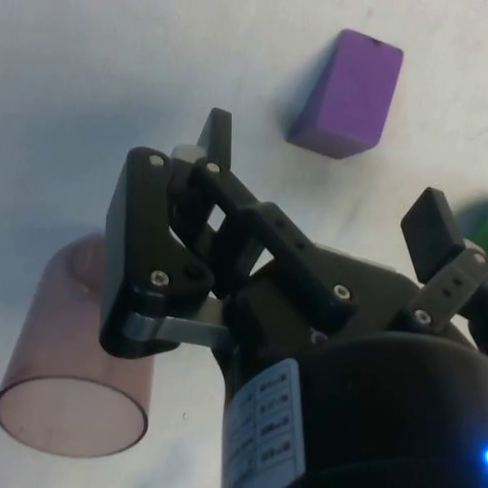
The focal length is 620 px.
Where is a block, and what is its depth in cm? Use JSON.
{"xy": [340, 124], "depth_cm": 25.5}
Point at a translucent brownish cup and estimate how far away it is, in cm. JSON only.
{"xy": [73, 401], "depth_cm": 27.0}
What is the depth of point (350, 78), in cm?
25.5
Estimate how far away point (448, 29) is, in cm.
25.8
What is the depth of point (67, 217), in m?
0.328
